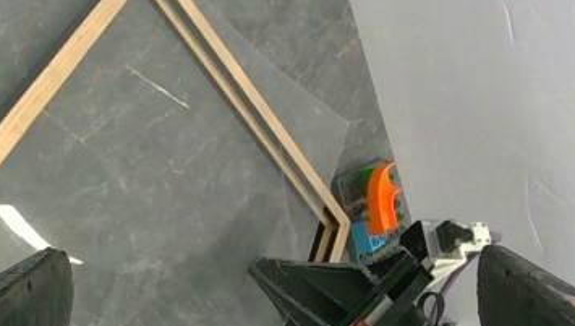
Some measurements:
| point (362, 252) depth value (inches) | 29 |
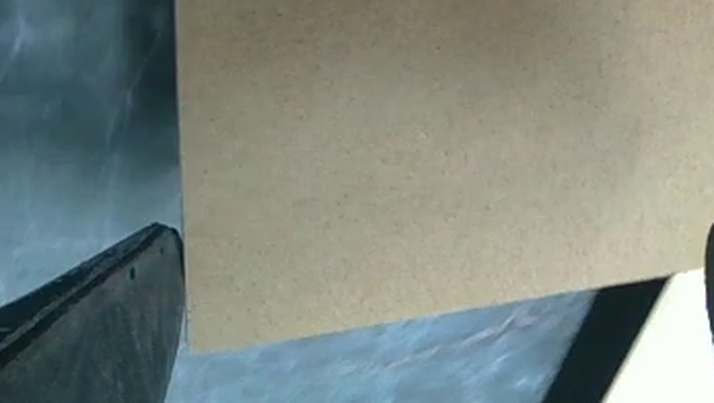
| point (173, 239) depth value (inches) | 6 |
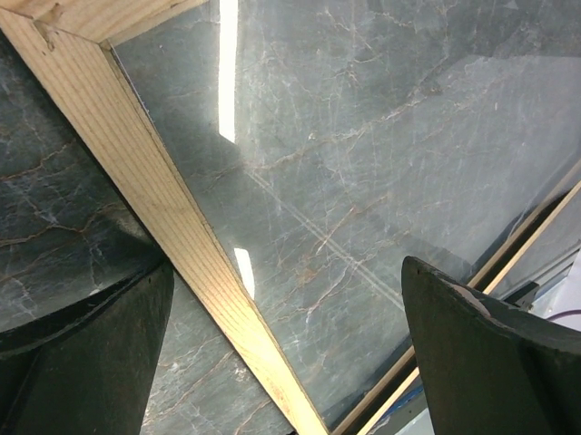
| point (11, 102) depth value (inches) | 4 |
